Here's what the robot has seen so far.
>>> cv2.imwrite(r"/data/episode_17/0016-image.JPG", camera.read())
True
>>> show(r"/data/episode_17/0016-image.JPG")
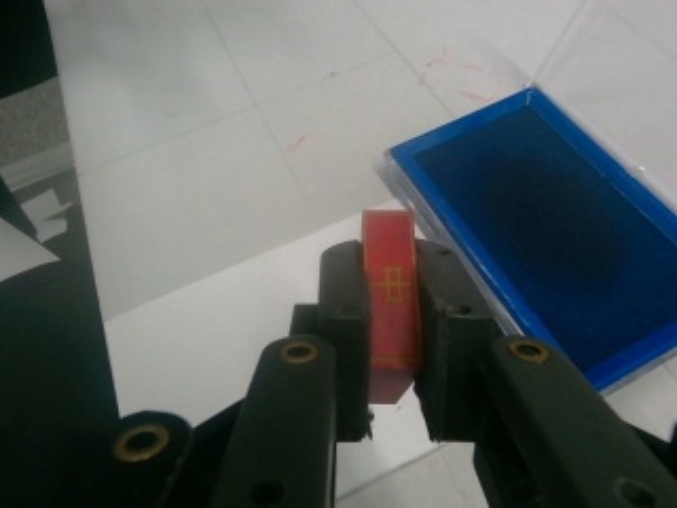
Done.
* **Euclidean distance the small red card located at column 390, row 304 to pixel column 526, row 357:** 2.8 cm
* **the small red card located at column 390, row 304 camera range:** 8.9 cm
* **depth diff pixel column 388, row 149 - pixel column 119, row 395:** 3.0 cm
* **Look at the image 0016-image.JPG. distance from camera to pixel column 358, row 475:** 16.4 cm
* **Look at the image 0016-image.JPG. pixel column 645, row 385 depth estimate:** 16.8 cm
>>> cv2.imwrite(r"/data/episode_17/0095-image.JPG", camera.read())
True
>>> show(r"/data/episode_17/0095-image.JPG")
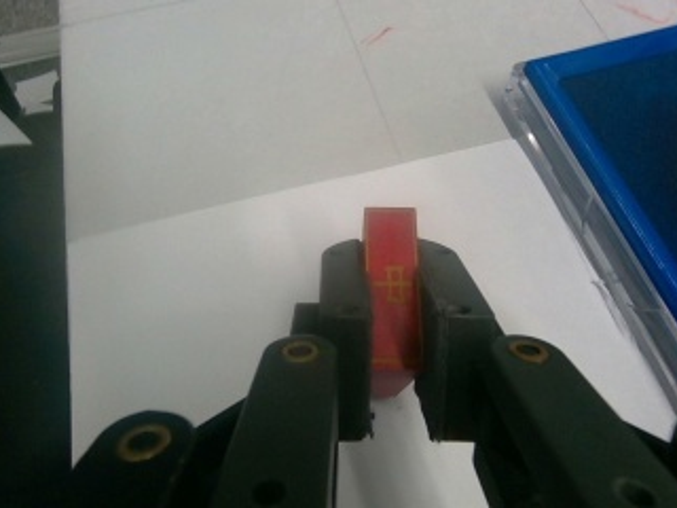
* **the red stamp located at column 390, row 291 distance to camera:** 9.0 cm
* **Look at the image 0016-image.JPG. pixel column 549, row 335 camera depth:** 16.6 cm
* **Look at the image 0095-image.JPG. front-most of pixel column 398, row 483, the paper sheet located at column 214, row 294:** pixel column 398, row 483
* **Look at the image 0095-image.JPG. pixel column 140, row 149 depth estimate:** 15.5 cm
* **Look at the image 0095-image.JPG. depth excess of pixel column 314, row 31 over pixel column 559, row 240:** 3.8 cm
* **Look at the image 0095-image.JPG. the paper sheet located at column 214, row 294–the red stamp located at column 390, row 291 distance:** 6.3 cm
